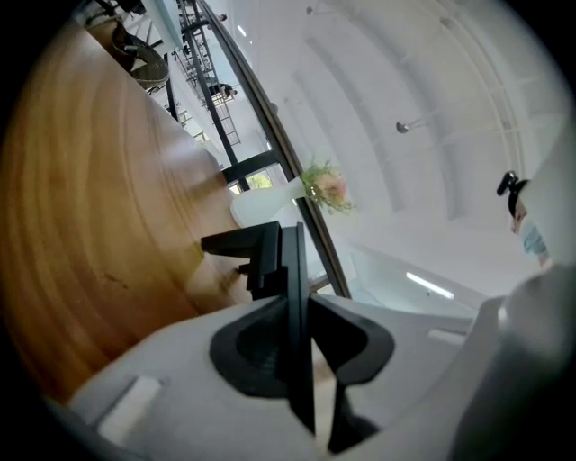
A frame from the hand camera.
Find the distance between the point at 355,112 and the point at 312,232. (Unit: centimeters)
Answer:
I'd say 410.9 centimeters.
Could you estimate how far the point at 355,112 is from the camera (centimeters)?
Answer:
The camera is 275.5 centimeters from the point at 355,112.
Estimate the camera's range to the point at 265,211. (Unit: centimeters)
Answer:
Looks like 37.4 centimeters.
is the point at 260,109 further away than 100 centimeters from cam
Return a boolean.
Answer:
false
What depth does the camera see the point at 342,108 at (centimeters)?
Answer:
Roughly 297.4 centimeters.
